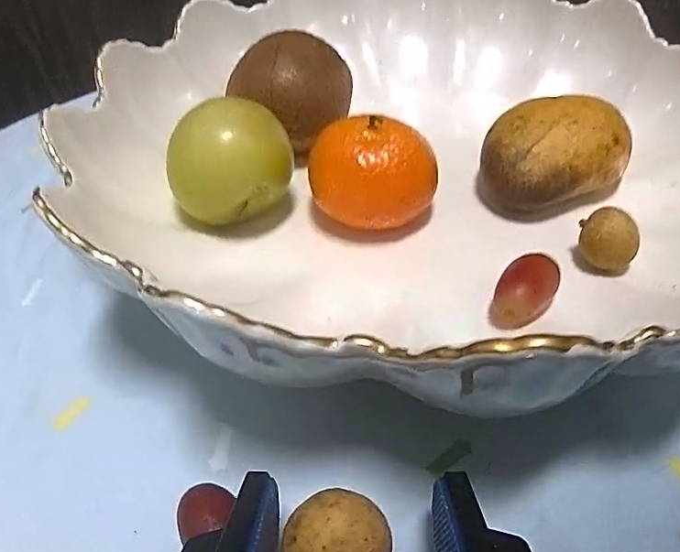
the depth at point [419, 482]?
around 14.1 cm
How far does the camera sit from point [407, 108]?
around 28.1 cm
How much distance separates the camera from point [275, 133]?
around 19.9 cm
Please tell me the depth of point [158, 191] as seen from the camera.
around 20.5 cm
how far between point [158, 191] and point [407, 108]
around 13.9 cm
